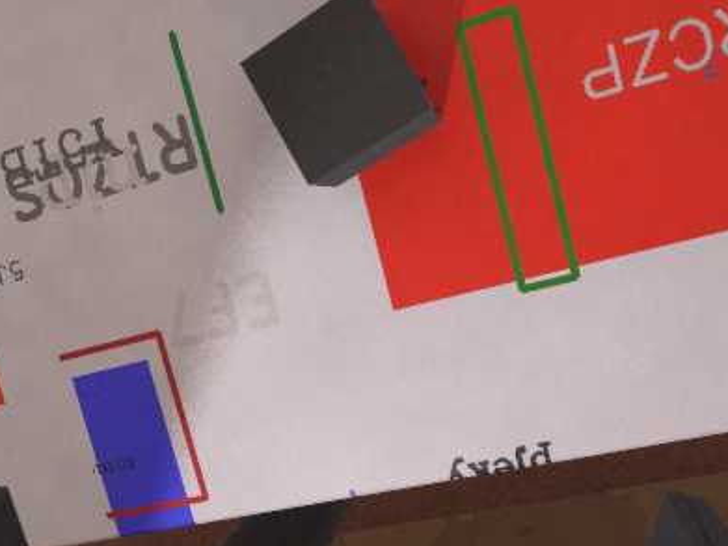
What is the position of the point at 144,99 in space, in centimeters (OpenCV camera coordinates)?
(-9.5, -7.4, 33.2)

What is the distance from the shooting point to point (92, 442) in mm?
352

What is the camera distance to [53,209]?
34.4 centimetres

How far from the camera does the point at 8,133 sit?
0.345 metres

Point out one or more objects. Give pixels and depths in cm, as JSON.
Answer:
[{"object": "block", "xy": [339, 90], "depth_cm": 26.9}]

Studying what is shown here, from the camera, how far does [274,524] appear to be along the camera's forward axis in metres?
0.681

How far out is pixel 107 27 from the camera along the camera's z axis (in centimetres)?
33.2

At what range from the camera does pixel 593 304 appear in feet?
1.015

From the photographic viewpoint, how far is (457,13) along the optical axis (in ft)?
1.011

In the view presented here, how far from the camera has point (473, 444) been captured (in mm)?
322

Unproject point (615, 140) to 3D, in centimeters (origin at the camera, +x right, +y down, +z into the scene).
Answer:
(9.3, -4.9, 30.3)
